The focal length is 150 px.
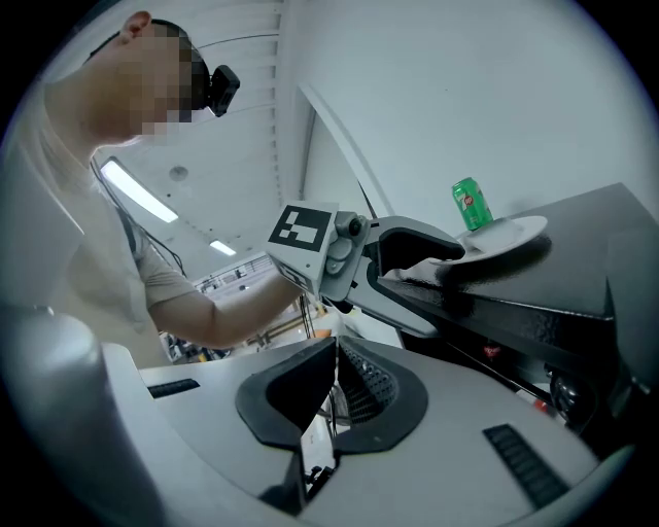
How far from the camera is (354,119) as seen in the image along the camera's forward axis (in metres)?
0.603

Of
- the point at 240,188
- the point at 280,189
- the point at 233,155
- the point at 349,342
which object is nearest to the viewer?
the point at 349,342

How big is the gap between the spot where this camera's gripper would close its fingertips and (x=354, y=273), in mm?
69

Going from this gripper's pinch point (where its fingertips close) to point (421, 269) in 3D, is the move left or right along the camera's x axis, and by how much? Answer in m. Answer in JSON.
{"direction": "right", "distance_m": 0.116}

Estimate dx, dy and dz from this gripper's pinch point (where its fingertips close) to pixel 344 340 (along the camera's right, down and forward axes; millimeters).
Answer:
(12, -1, -9)

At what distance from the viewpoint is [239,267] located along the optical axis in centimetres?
455.5

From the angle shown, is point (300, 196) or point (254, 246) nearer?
point (300, 196)

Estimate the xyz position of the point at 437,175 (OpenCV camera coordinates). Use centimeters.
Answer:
(32.1, -27.9, 41.0)

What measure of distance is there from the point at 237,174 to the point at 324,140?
146.5 cm

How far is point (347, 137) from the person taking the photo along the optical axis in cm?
70.0

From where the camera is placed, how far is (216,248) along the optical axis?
284.6 centimetres

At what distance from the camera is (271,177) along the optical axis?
2257 mm

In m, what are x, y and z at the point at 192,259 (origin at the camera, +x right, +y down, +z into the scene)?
(-3.567, -0.056, 3.003)

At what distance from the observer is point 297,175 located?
6.868ft

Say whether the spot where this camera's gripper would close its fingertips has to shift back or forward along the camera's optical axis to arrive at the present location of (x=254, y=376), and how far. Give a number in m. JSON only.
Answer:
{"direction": "back", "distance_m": 0.048}

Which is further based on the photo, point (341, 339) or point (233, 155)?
point (233, 155)

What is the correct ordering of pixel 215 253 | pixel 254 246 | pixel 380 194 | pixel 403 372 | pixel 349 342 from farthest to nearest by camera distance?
1. pixel 254 246
2. pixel 215 253
3. pixel 380 194
4. pixel 349 342
5. pixel 403 372

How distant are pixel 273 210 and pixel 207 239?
160.2 cm

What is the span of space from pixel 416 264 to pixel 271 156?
2450 millimetres

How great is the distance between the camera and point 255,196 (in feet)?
8.194

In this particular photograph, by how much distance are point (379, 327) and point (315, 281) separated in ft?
4.880

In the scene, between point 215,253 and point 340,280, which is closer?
point 340,280

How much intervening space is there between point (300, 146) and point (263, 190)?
4.160 feet

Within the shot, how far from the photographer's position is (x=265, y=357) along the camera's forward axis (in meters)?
0.074

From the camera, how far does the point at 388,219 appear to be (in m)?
0.177

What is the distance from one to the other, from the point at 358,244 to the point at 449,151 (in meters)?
0.461

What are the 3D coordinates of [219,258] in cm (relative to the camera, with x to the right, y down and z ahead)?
(-331.9, -9.3, 379.0)
